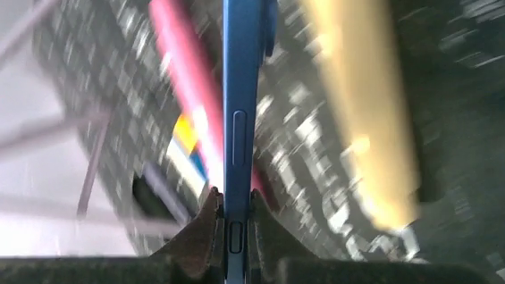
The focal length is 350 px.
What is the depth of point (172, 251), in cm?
8.3
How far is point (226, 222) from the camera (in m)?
0.11
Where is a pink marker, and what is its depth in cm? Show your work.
Pixel: (194, 83)
Edge pixels: (176, 94), (215, 79)
Apparent size = sqrt((215 - 176)**2 + (94 - 79)**2) = 42 px
Real size ~ 3.7 cm
Depth = focal length * real size / apparent size = 350 * 3.7 / 42 = 30.8 cm
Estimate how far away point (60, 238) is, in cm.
80.1
